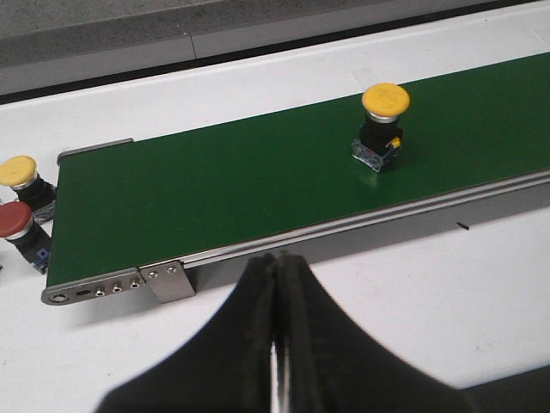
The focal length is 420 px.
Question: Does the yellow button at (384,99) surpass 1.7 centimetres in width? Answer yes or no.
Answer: Yes

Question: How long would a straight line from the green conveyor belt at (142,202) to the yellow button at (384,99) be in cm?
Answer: 23.4 centimetres

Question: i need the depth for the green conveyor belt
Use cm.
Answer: 39.1 centimetres

